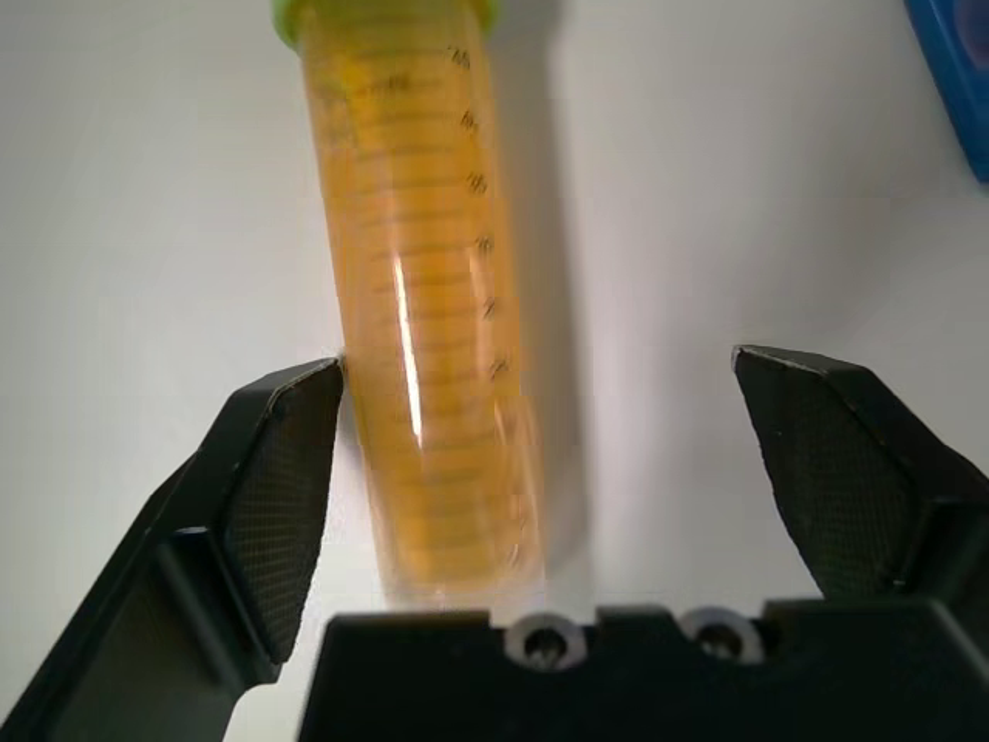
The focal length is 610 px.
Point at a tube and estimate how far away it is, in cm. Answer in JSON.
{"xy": [431, 326], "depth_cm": 9.3}
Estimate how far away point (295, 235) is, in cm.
10.9
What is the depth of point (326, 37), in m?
0.091
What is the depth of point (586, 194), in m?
0.113
